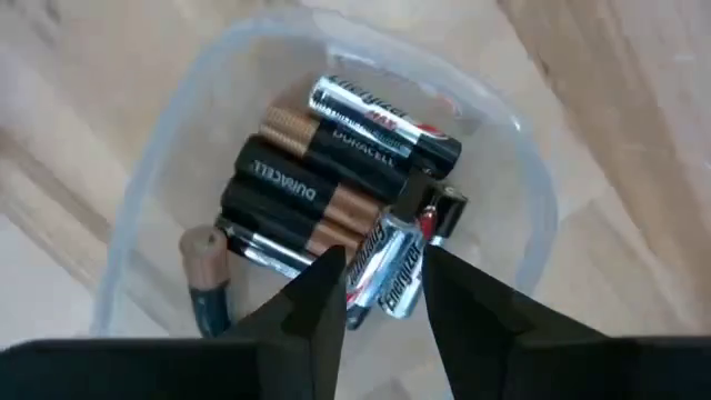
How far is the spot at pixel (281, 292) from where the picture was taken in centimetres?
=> I'd say 7.4 cm.
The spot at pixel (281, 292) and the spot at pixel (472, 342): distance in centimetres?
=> The distance is about 4.0 cm.
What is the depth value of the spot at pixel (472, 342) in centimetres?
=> Looks like 7.2 cm.
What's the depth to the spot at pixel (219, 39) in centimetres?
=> I'd estimate 11.3 cm.
